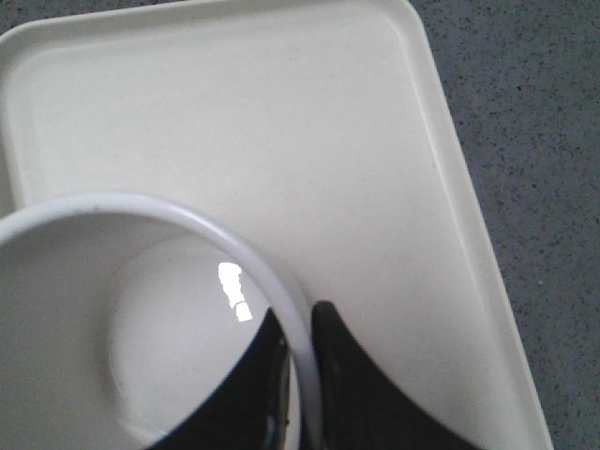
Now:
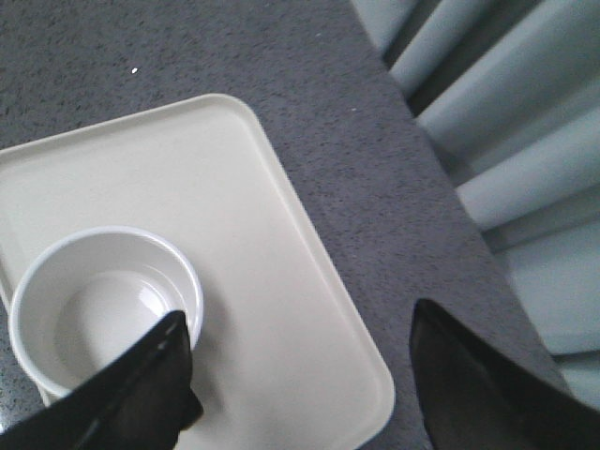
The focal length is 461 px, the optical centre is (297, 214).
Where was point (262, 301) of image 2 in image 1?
[376, 325]
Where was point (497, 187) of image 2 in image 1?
out of view
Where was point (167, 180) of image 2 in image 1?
[267, 107]
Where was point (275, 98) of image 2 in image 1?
[458, 2]
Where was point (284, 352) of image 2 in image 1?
hidden
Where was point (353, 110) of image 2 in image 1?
[583, 39]
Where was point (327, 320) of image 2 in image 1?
[476, 378]
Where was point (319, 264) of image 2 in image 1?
[480, 285]
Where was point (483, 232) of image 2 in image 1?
out of view
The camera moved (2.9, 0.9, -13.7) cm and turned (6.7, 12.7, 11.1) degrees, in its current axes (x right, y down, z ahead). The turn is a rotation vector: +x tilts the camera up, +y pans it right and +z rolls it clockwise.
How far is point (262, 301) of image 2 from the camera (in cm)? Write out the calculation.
Match in image 1: (376, 325)
Lens distortion: small
Without the rotation = (376, 325) rotated by (-6.7, -12.7, -11.1) degrees = (300, 373)
Disparity in y = 373 - 301 = 72 px
Pixels from centre = 373 - 214 = 159 px
Depth = (focal length × move down - pixels from centre × move ahead) / disparity = (461 × 0.9 - 159 × (-13.7)) / 72 = (414.9 - (-2178.3)) / 72 = 2593.2 / 72 = 36.0 cm
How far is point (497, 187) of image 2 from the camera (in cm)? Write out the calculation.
Match in image 1: out of view, so can't triangulate
Depth by eye ≈ 42.3 cm
